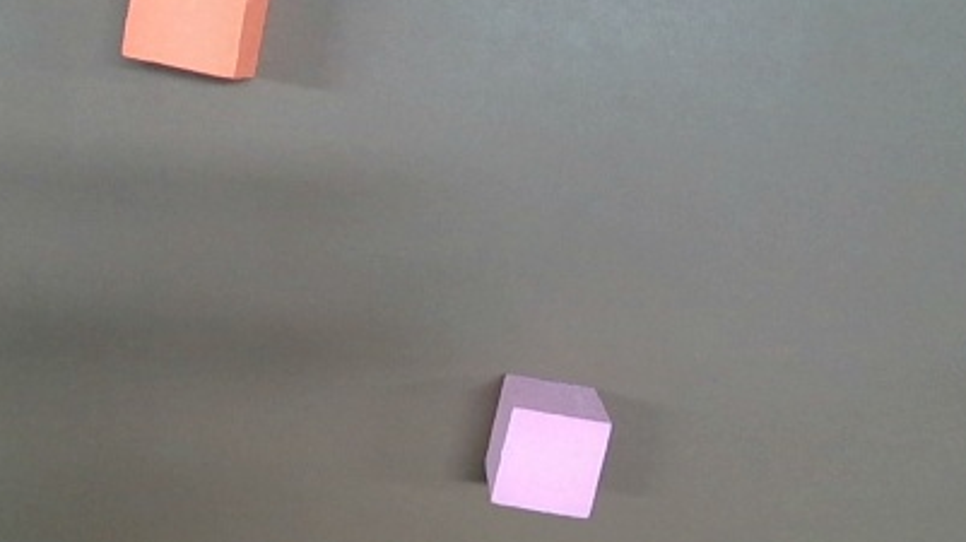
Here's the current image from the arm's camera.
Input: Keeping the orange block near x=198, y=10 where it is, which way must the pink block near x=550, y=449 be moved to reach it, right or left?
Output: left
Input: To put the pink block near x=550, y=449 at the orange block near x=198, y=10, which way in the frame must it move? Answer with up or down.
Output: up
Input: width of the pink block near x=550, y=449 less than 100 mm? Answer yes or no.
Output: Yes.
